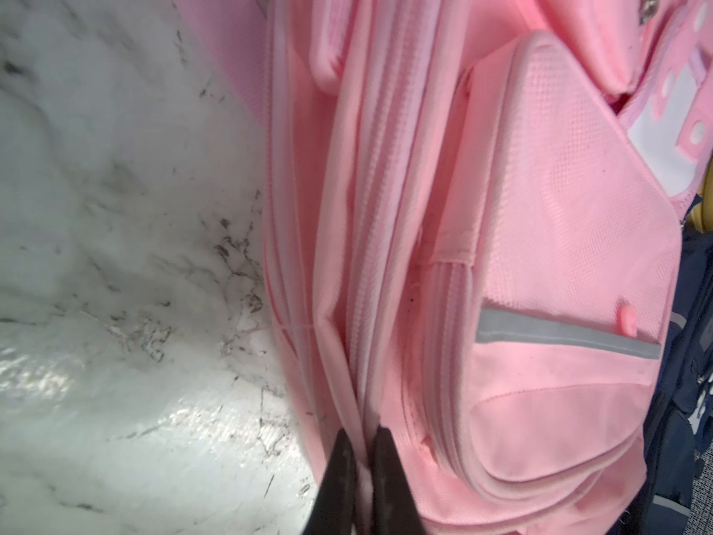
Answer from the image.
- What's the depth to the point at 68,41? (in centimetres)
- 8.6 cm
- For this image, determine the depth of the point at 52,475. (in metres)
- 0.097 m
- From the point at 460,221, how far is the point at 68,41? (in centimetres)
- 12.4 cm
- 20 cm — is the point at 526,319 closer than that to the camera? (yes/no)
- Yes
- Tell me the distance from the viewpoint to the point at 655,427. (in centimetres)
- 33.1 cm
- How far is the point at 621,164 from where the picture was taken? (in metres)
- 0.137 m
